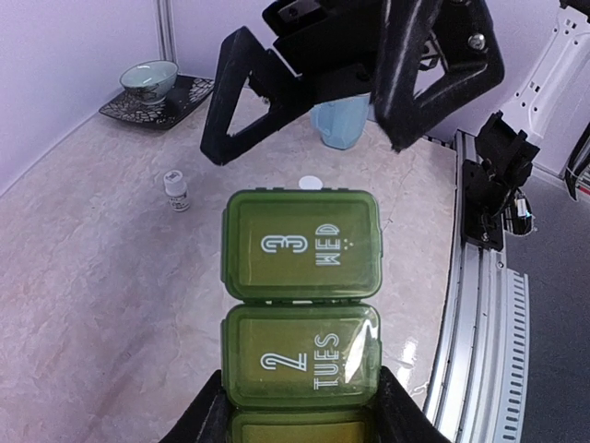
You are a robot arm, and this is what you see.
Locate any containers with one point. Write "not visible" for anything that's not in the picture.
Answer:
column 302, row 305
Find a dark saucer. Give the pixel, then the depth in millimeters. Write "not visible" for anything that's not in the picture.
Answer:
column 177, row 103, 586 mm
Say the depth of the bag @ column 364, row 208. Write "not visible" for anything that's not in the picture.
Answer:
not visible
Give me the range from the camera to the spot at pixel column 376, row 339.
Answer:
79 mm
